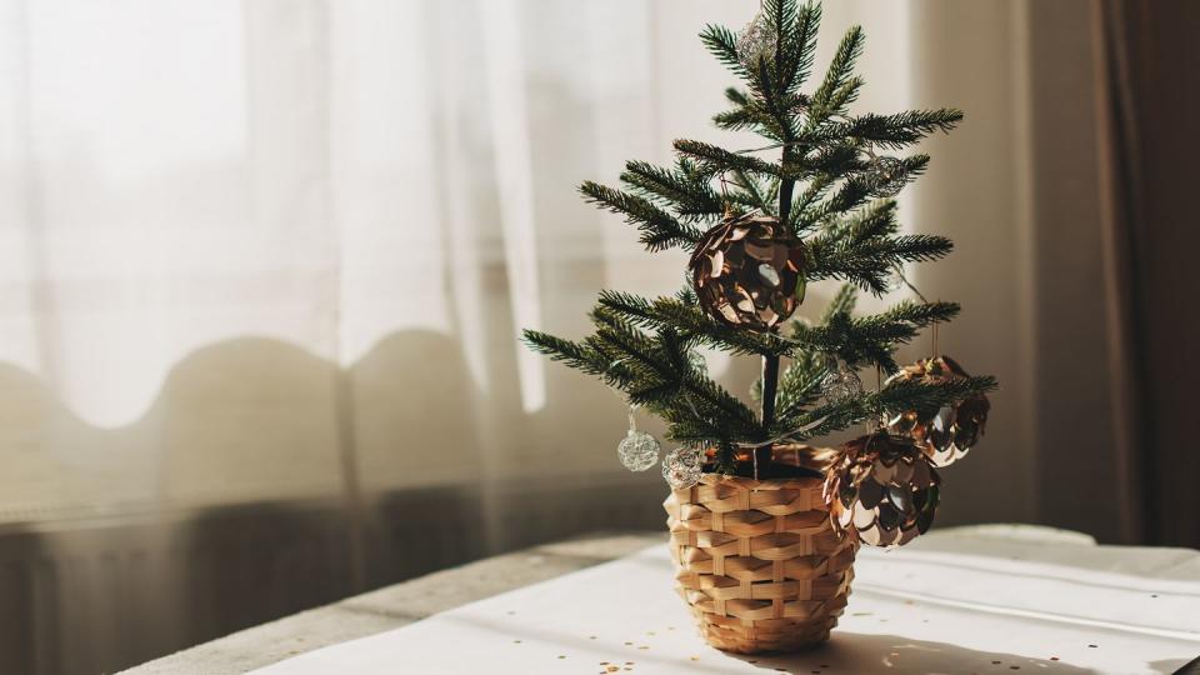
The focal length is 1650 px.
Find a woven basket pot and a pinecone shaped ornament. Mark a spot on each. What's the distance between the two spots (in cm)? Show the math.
Woven basket pot: at (759, 560), depth ≈ 118.4 cm
Pinecone shaped ornament: at (749, 271), depth ≈ 110.1 cm
Gap in the image plane ≈ 20.5 cm
Depth gap = 118.4 − 110.1 = 8.3 cm
Distance = √(gap in the image plane² + depth gap²) = √(20.5² + 8.3²) = 22.1 cm
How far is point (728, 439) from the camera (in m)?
1.203
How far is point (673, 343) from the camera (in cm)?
119.2
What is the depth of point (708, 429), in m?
1.201
